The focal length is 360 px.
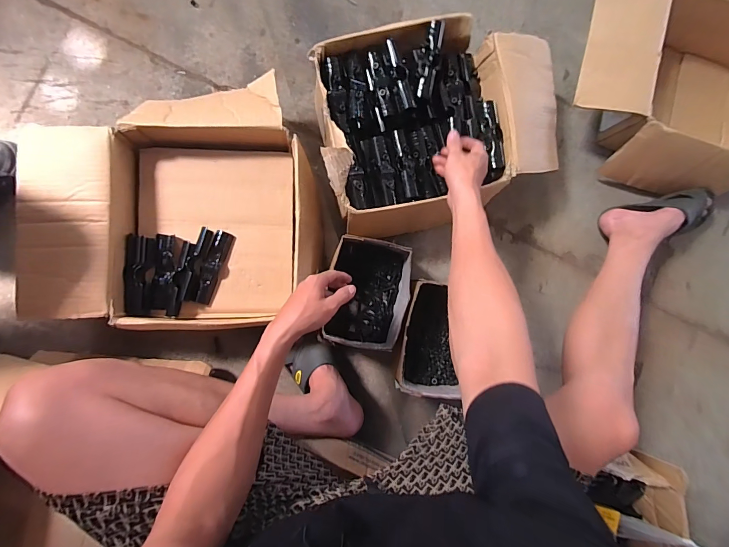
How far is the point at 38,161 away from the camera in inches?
22.18

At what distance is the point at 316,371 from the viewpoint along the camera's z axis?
0.653 m

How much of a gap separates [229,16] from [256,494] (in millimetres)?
866

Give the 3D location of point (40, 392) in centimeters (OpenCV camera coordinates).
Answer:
(-32.7, 12.1, 36.1)

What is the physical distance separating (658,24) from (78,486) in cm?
112.2

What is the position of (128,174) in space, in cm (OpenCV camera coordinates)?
(-39.7, -16.5, 59.9)

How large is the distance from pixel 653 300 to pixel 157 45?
120.1 cm

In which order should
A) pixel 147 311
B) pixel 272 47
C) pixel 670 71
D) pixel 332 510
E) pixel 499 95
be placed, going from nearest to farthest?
pixel 332 510 → pixel 147 311 → pixel 499 95 → pixel 272 47 → pixel 670 71

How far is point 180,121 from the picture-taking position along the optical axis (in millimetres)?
585

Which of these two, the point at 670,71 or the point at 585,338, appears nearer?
the point at 585,338

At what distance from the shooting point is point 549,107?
688mm

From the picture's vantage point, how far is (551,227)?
791 millimetres

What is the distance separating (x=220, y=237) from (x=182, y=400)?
0.287 m

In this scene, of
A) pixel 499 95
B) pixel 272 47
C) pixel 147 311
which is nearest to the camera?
pixel 147 311

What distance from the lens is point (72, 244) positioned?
558 millimetres

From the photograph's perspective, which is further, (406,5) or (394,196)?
(406,5)

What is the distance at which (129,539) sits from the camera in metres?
0.384

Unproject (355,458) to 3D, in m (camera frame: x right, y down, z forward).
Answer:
(-0.015, 0.322, 0.622)

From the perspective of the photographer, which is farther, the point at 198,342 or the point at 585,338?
the point at 198,342

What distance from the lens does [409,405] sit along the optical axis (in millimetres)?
738

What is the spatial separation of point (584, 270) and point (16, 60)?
122.3 centimetres

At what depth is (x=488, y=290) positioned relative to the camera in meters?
0.409

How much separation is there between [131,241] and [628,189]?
102.8cm
